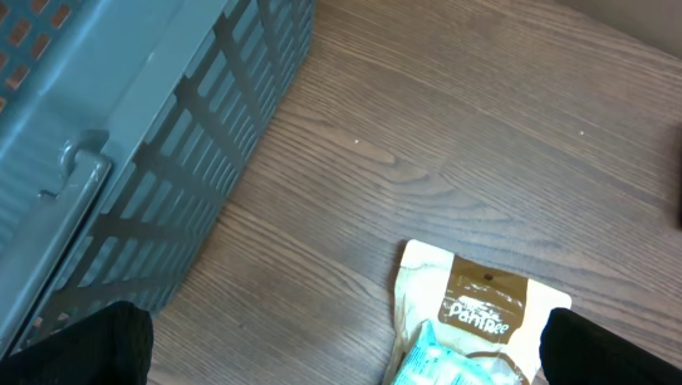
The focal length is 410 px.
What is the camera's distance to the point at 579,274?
40.2cm

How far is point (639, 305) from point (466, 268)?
18.6 centimetres

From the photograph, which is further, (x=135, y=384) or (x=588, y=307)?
(x=588, y=307)

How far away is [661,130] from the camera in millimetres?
430

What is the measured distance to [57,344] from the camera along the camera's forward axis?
0.072 meters

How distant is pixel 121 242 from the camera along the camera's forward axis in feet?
0.650

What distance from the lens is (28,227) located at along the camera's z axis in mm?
133

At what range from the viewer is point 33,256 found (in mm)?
131

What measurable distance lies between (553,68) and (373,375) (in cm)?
37.3

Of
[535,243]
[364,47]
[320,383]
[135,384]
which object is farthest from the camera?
[364,47]

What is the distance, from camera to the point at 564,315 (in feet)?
0.290

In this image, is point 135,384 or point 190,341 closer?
point 135,384

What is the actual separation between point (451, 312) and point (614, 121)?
0.915ft

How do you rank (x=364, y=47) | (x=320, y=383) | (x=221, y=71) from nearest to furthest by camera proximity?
(x=221, y=71) → (x=320, y=383) → (x=364, y=47)

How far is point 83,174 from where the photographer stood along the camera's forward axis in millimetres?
136

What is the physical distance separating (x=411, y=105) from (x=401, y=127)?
2.8 cm

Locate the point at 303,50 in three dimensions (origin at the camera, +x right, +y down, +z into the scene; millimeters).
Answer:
(-35, -132, 379)

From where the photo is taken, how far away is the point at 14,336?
129 millimetres

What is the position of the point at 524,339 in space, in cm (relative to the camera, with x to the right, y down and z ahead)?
(15.6, 12.5, 34.9)

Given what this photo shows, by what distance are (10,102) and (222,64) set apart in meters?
0.316

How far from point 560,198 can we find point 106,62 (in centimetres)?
48.9

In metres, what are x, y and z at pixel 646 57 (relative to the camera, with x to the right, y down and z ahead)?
(0.340, -0.151, 0.446)

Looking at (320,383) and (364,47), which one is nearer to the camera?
(320,383)
